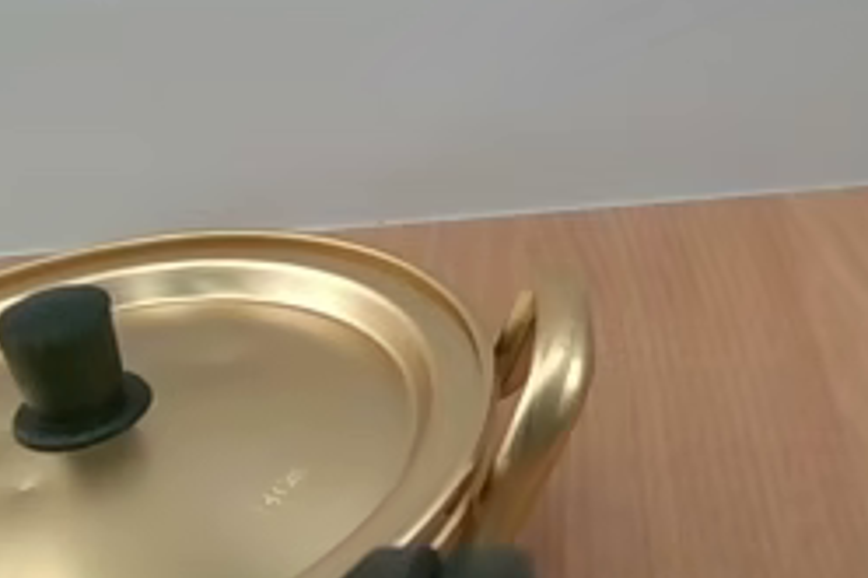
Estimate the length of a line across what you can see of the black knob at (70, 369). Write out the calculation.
Real span ≈ 3.1 cm
Edges: (47, 288), (91, 443)
Span in pixels = √((91 - 47)² + (443 - 288)²) = 161 px
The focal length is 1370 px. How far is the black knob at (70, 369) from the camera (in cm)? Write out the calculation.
Depth = focal length · real span / span in pixels = 1370 · 3.1 / 161 = 26.4 cm
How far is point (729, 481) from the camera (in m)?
0.359
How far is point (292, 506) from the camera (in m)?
0.244
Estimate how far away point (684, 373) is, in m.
0.404
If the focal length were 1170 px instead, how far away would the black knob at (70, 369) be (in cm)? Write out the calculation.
Depth = focal length · real span / span in pixels = 1170 · 3.1 / 161 = 22.5 cm
